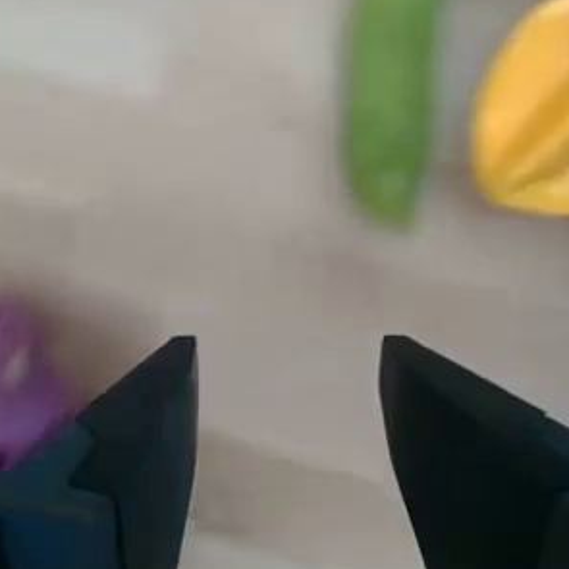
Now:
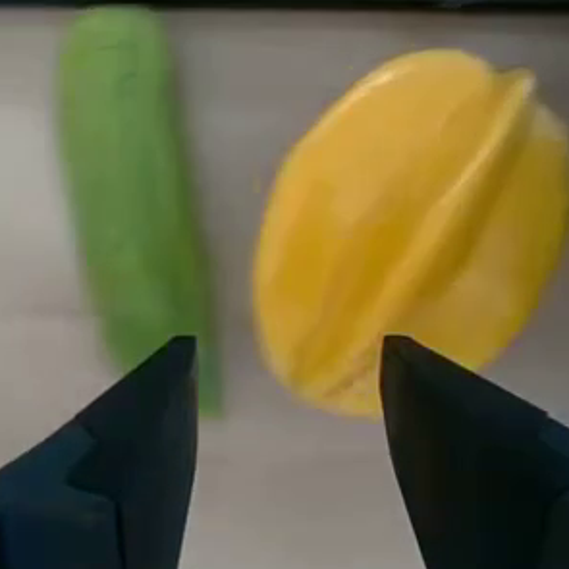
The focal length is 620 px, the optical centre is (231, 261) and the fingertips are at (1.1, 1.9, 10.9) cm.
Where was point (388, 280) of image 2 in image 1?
out of view
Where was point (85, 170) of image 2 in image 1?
[361, 28]
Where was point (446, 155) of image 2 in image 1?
out of view
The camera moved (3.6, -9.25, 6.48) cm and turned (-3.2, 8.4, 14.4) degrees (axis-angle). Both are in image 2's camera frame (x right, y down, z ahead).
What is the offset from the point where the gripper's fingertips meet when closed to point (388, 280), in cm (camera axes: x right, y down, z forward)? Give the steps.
Same point in image 1: out of view, so can't triangulate
Depth by eye ~ 14.9 cm
Right of the camera = (x - centre x) * depth / focal length = (388 - 231) * 14.9 / 620 = 3.8 cm
Down from the camera = (y - centre y) * depth / focal length = (280 - 261) * 14.9 / 620 = 0.5 cm
From the fingertips = (right, down, depth) - fingertips = (3.8, 0.5, 14.9) - (1.1, 1.9, 10.9) = (2.7, -1.4, 4.0) cm
Between the fingers? no
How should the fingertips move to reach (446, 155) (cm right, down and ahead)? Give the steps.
Same point in image 1: out of view, so can't triangulate
Depth by eye ~ 14.8 cm
Right of the camera = (x - centre x) * depth / focal length = (446 - 231) * 14.8 / 620 = 5.1 cm
Down from the camera = (y - centre y) * depth / focal length = (155 - 261) * 14.8 / 620 = -2.5 cm
From the fingertips = (right, down, depth) - fingertips = (5.1, -2.5, 14.8) - (1.1, 1.9, 10.9) = (4.0, -4.4, 3.9) cm
Between the fingers? no
